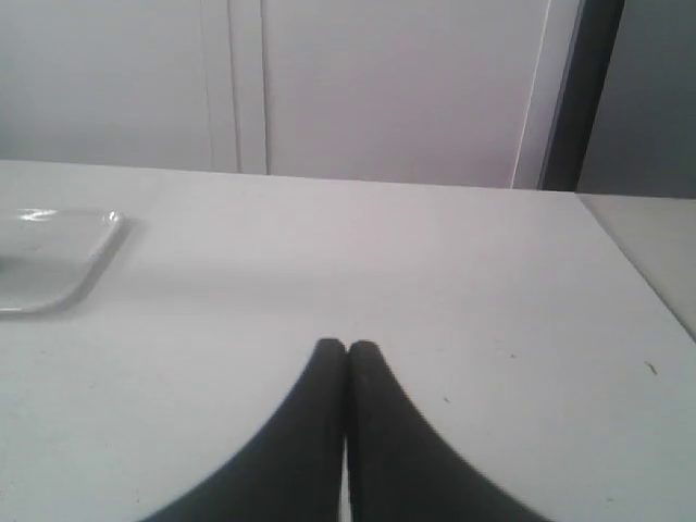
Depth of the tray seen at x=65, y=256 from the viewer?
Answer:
Estimated at 53.5 cm.
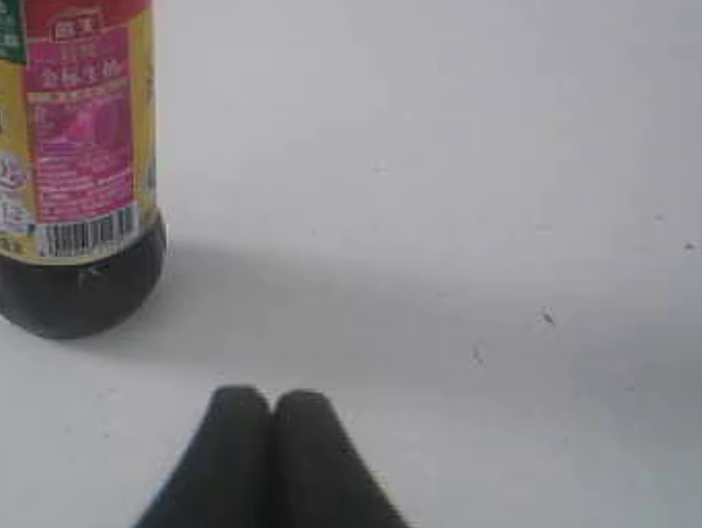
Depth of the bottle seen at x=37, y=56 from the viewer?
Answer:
Estimated at 25.8 cm.
